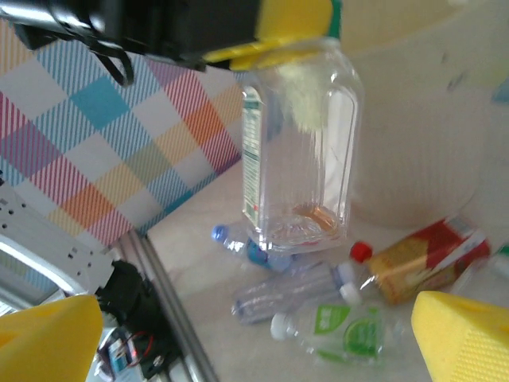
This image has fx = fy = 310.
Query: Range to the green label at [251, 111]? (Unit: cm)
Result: 16.2
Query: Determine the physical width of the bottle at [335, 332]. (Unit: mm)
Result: 64
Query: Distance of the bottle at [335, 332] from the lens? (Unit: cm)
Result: 36.6
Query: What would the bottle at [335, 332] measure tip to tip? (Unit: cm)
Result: 14.2
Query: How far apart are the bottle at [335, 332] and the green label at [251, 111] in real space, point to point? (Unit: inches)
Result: 12.1
